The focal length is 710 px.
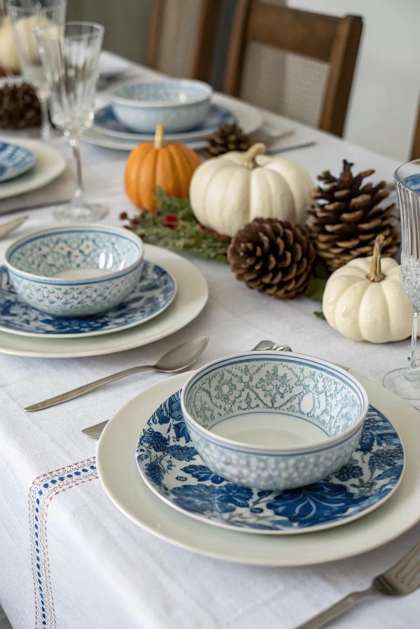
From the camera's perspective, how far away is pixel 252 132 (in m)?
1.27

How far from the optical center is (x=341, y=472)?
1.51 ft

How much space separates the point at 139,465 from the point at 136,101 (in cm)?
90

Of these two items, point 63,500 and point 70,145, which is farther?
point 70,145

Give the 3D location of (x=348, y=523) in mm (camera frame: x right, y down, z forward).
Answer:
(82, 124, 419)

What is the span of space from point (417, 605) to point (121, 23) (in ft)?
11.2

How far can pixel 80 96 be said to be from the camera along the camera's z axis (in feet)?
3.24

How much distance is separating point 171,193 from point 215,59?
2791 mm

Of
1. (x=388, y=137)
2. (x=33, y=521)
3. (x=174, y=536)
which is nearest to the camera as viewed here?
(x=174, y=536)

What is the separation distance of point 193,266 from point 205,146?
1.33 feet

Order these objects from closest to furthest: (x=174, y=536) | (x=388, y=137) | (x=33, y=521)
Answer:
(x=174, y=536) → (x=33, y=521) → (x=388, y=137)

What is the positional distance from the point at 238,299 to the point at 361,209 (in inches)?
6.4

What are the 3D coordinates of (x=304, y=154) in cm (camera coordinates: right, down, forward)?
(16, -27, 120)

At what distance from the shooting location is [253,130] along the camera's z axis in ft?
4.11

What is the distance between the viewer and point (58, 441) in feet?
1.75

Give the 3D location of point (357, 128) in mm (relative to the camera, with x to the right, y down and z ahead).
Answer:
(570, -719, 2736)

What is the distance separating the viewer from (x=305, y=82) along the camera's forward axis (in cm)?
160

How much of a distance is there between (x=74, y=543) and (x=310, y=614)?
0.51 ft

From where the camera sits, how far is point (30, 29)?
1188mm

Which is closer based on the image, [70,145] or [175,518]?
[175,518]

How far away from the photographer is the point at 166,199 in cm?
93

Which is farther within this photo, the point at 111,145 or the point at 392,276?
the point at 111,145

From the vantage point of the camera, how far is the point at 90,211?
3.26ft
